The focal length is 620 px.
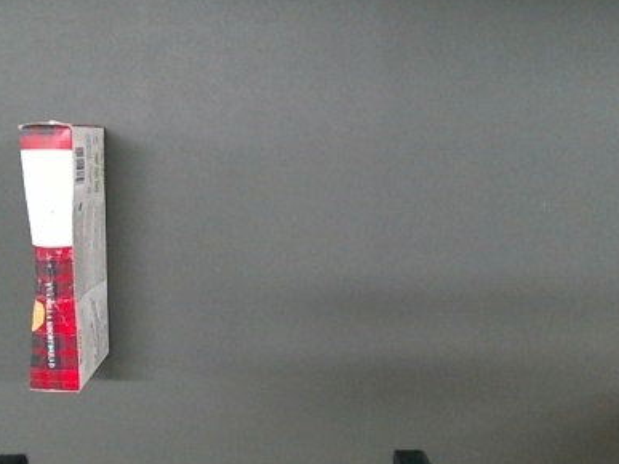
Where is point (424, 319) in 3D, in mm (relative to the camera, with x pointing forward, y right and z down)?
(578, 104, 81)

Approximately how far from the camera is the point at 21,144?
498 mm

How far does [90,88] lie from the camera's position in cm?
51.9

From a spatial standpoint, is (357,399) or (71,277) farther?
(357,399)

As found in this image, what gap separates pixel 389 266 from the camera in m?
0.568

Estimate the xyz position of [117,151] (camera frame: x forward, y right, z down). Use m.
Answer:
(0.529, -0.167, -0.070)

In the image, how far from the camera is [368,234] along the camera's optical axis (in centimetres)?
56.2

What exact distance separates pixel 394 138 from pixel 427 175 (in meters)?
0.044

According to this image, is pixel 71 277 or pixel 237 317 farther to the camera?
pixel 237 317

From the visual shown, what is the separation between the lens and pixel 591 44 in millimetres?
555

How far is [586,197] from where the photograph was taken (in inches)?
22.64

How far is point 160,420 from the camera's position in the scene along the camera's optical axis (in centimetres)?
56.8

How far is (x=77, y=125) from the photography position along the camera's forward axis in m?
0.503

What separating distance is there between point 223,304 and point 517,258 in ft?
0.883

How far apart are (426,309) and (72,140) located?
1.113 feet

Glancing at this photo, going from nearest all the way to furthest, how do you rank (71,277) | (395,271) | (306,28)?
(71,277), (306,28), (395,271)

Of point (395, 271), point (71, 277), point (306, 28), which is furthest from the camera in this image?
point (395, 271)

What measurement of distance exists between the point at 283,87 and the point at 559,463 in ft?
1.449

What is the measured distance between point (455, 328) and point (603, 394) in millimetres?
158

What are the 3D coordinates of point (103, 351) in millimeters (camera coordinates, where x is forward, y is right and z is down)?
(531, -183, 106)

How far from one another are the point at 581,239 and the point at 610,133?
0.094 m

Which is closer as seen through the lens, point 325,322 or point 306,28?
point 306,28

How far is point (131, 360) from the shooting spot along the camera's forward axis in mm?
558
